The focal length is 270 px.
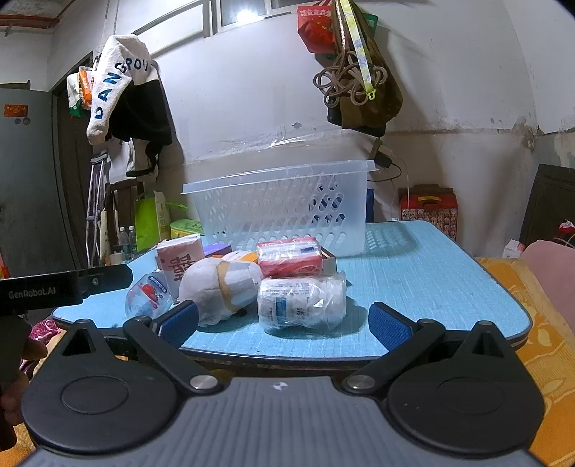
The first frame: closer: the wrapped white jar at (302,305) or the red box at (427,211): the wrapped white jar
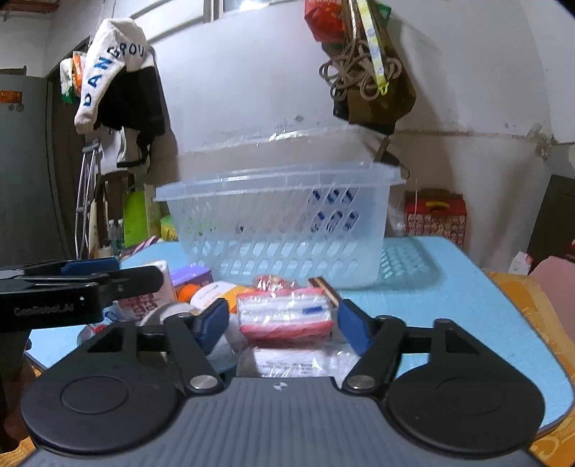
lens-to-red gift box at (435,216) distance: 37 in
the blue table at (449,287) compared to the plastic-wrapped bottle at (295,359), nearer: the plastic-wrapped bottle
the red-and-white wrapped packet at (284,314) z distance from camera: 6 in
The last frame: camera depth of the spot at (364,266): 11 in
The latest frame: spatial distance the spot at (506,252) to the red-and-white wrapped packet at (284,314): 50 in
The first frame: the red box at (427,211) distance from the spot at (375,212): 9 in
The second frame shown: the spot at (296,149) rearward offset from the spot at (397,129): 6 in
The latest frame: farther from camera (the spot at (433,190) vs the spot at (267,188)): the spot at (433,190)
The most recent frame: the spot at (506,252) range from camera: 36 in
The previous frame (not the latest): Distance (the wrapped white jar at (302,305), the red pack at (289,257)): 2 in
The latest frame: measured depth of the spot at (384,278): 12 in
